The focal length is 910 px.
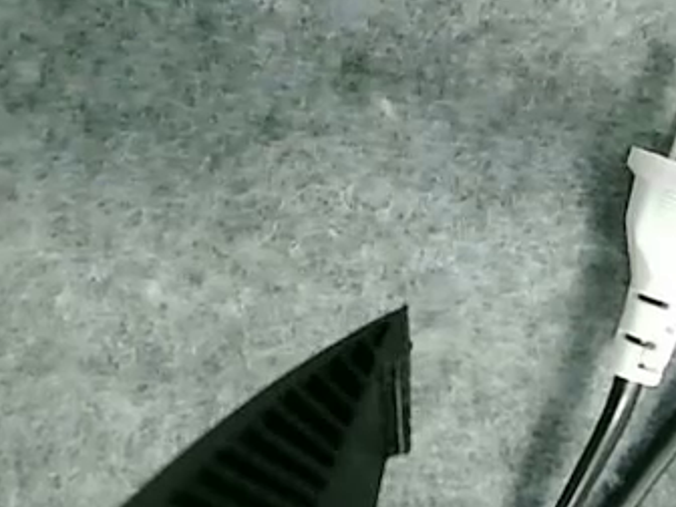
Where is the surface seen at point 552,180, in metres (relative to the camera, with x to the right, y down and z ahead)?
(0.037, -0.013, 0.153)

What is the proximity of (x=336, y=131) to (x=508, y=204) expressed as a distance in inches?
1.26

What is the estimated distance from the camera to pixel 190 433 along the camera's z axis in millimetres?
172

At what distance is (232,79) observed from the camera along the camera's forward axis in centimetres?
15.7

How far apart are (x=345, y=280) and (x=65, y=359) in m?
0.05

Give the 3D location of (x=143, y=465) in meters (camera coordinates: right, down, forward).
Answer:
(-0.035, 0.039, 0.174)

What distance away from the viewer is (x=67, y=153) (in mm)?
163

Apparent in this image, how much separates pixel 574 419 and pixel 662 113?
0.187 ft

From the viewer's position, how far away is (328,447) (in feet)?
0.34

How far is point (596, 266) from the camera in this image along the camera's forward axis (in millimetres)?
155

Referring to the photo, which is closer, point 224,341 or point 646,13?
point 646,13

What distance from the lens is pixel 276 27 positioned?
0.505ft

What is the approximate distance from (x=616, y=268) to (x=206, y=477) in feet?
0.29

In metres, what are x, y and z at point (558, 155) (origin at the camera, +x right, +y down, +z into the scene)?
(0.038, -0.017, 0.152)

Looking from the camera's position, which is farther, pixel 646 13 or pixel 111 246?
pixel 111 246

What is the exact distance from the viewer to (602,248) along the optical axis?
0.15m

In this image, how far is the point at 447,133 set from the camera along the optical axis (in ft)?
0.51

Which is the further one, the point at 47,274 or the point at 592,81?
the point at 47,274

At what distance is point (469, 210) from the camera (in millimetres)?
156

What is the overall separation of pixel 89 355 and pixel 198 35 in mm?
60
